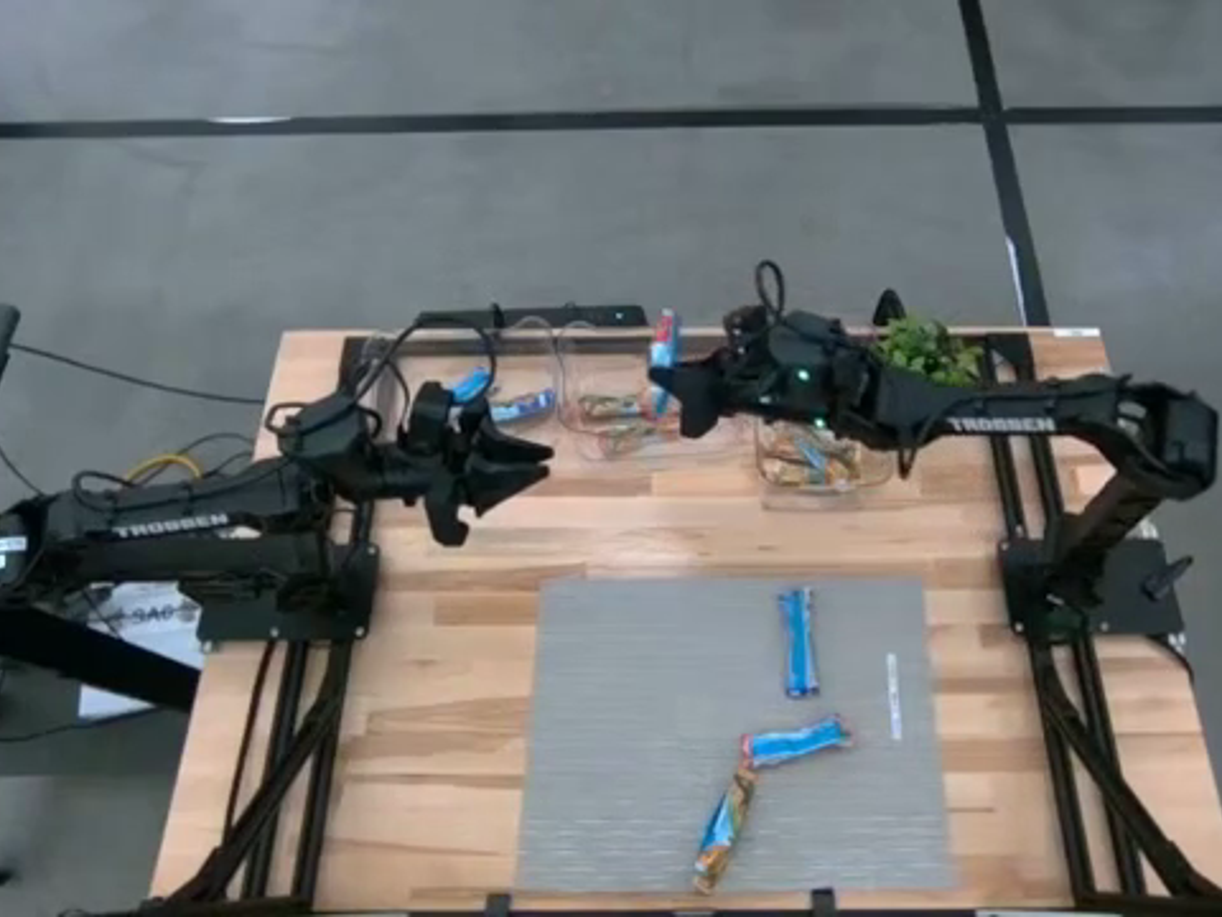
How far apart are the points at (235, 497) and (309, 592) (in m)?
0.19
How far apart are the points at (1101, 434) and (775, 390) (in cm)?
29.3
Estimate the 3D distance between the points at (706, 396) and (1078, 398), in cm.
32.3
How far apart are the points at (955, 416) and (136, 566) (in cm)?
80.0
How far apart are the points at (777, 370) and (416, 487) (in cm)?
37.1
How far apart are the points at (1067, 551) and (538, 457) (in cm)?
57.8
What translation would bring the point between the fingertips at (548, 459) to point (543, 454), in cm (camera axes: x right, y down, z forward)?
-0.7, -0.5, 1.4
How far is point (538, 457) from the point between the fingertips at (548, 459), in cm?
2.0
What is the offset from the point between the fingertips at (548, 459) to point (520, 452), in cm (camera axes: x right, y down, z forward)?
-3.0, -0.8, 1.5
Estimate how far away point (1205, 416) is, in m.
0.68
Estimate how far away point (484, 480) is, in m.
0.78
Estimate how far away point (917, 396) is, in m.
0.76
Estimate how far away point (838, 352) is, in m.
0.73
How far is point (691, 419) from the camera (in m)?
0.78
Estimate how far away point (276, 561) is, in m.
0.89
